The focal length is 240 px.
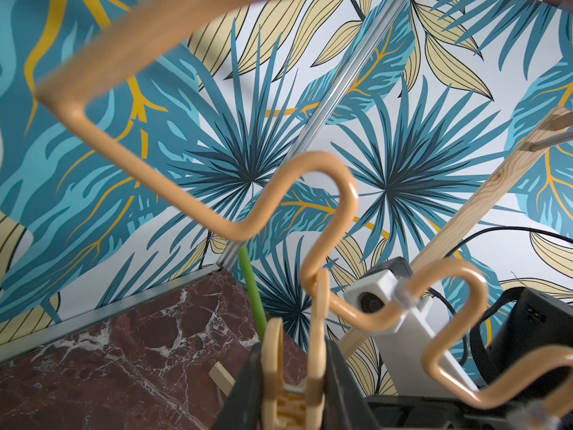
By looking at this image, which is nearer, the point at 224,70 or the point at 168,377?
the point at 224,70

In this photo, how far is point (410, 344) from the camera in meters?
0.147

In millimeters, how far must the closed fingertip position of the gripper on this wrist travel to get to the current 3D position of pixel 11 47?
277

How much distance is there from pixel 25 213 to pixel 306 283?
32.7cm

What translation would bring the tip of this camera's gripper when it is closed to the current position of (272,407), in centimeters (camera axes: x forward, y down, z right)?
(-2.2, 0.4, -0.7)

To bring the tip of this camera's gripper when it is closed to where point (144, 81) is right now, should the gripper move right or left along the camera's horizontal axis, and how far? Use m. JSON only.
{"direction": "left", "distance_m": 0.160}

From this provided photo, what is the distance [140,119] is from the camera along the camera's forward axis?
0.961ft

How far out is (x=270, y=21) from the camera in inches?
14.14

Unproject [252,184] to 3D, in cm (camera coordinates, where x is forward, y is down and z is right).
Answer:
(63.9, -7.5, -8.8)

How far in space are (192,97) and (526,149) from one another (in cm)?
42.2

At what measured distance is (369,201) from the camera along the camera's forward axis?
25.13 inches

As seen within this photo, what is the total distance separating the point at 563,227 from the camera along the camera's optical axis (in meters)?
0.502

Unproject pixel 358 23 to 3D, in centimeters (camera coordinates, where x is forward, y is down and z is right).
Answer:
(55.5, -41.8, 16.9)

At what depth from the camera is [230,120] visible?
1.381ft

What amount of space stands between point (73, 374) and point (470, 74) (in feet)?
2.961

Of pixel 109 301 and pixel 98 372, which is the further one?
pixel 109 301

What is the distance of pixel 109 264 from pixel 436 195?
69.0cm

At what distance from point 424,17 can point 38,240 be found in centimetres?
84.4

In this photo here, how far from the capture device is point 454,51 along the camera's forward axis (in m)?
0.560

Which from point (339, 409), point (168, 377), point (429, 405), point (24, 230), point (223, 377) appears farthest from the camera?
point (223, 377)

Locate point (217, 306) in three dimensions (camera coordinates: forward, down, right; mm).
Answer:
(591, 209, -166)

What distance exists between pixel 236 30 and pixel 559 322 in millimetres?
417

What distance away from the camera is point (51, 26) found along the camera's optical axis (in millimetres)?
191

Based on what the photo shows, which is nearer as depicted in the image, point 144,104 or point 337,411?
point 337,411

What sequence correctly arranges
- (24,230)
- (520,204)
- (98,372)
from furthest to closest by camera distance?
(520,204)
(98,372)
(24,230)

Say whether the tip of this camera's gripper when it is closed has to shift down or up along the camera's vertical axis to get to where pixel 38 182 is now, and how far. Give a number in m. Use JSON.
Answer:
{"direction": "up", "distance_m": 0.081}

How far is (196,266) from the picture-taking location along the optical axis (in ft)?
2.186
